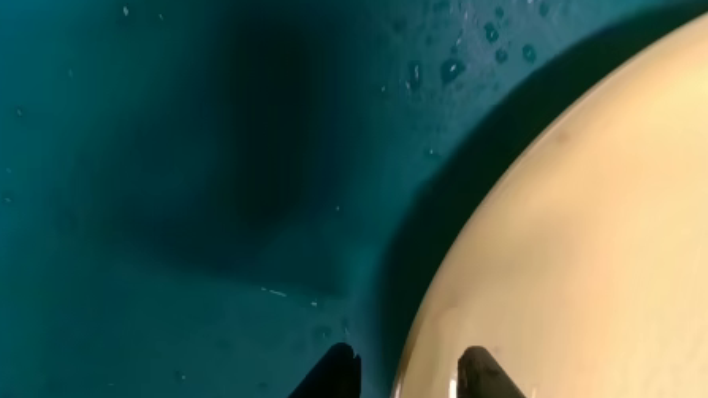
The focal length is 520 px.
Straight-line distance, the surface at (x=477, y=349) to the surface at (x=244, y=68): 6.8 cm.
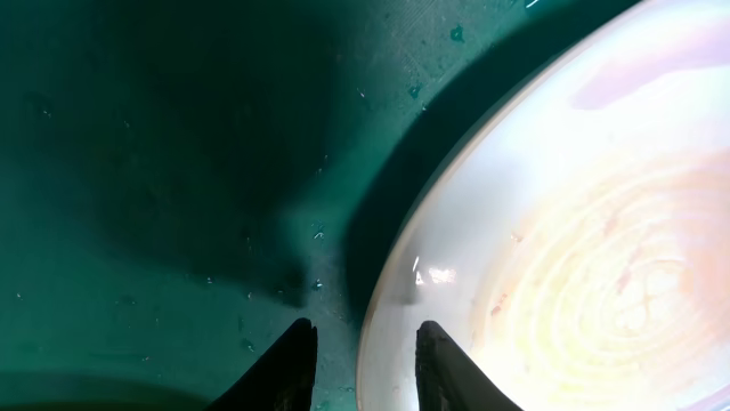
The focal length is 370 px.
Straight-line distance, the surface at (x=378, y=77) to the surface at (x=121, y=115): 5.6 cm.
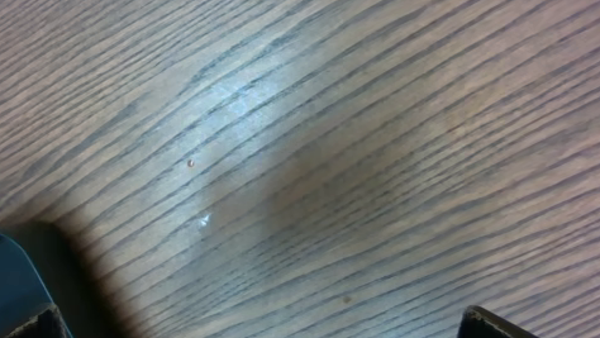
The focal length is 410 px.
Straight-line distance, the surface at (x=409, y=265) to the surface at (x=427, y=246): 1.3 cm.
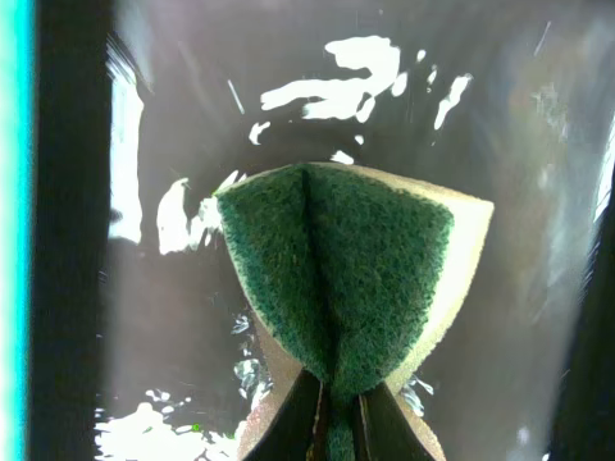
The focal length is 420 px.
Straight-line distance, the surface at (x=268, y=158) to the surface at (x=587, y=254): 12.4 cm.
